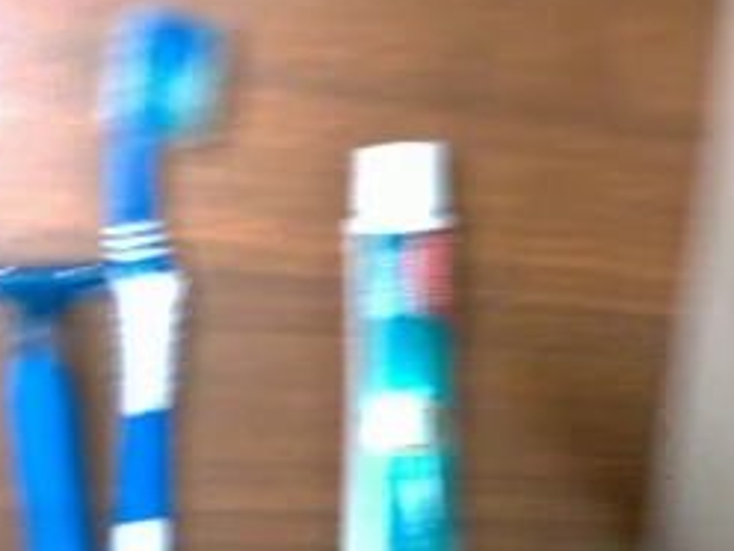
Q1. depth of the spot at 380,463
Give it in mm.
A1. 269 mm

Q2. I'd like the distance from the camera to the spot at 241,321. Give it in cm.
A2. 28 cm

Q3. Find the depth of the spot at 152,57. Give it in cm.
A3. 27 cm

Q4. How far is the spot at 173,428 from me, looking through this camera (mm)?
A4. 284 mm

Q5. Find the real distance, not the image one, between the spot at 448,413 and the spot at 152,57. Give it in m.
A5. 0.13 m

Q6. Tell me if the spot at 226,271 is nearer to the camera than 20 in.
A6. yes

